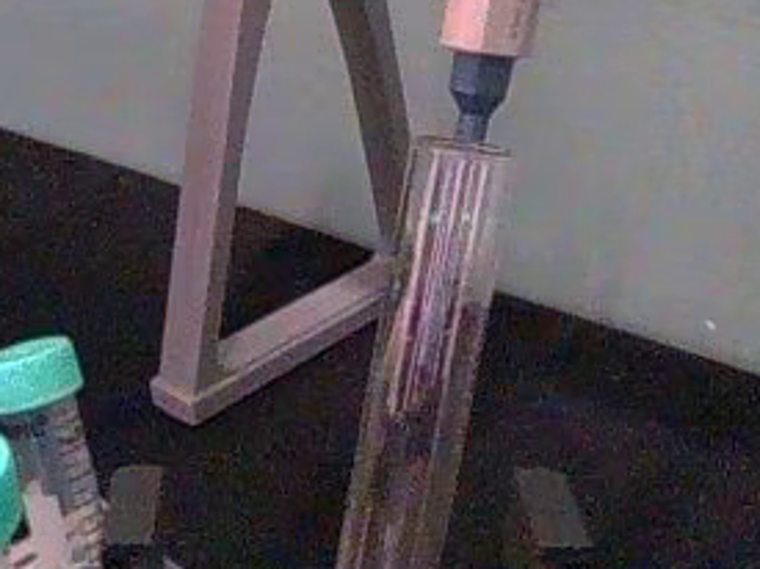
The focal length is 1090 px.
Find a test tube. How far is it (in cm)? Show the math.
Position in the image: (446, 266)
Opposite edges: (359, 427), (463, 446)
Span in pixels = sqrt((463 - 359)^2 + (446 - 427)^2) = 106 px
Physical span: about 1.7 cm
Distance = focal length * physical span / span in pixels = 1090 * 1.7 / 106 = 17.5 cm
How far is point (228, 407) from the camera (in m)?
0.44
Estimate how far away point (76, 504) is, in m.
0.24
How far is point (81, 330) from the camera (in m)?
0.51
